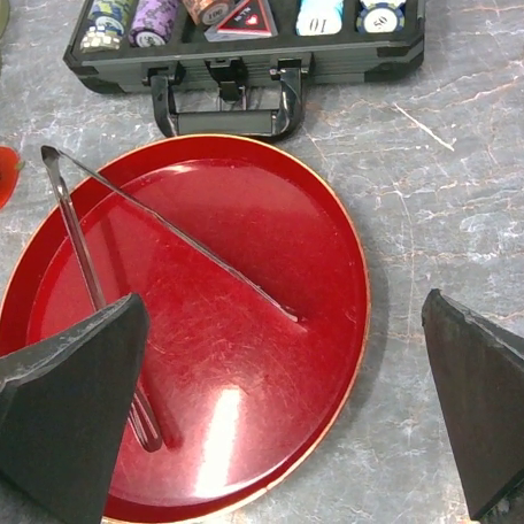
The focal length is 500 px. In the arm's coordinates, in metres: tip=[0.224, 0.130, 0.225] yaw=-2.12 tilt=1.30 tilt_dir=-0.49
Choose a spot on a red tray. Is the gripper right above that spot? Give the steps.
Red tray: at (249, 371)
Going straight down, the gripper lands at: (352, 390)
Error right in the picture ~ -0.076 m
Error up in the picture ~ 0.019 m
Picture right, in the arm's axes = (cos(yaw), sin(yaw)) = (cos(-2.12), sin(-2.12)) = (-0.522, -0.853)
Picture up, in the arm's axes = (-sin(yaw), cos(yaw)) = (0.853, -0.522)
Move = error right * picture right + error up * picture up = -0.076 * (-0.522, -0.853) + 0.019 * (0.853, -0.522) = (0.056, 0.055) m
Goal = tip + move = (0.224, 0.130) + (0.056, 0.055) = (0.280, 0.185) m
Distance to move = sqrt(0.056**2 + 0.055**2) = 0.078 m
Lined up (within 0.02 m)? 0.078 >= 0.02, so no
